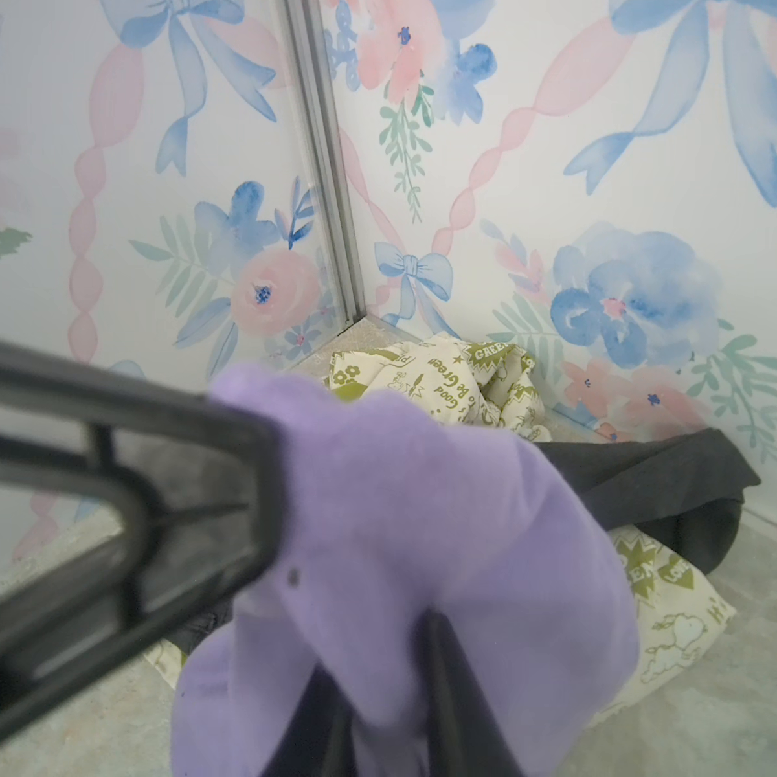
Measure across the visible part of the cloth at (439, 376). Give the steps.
Physical size ≈ 24.4 cm
Edge pixels: (332, 357), (539, 395)
Apparent size = √((539 − 332)² + (395 − 357)²) = 210 px
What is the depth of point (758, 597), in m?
0.360
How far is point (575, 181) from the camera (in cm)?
38.8
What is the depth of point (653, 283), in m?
0.385
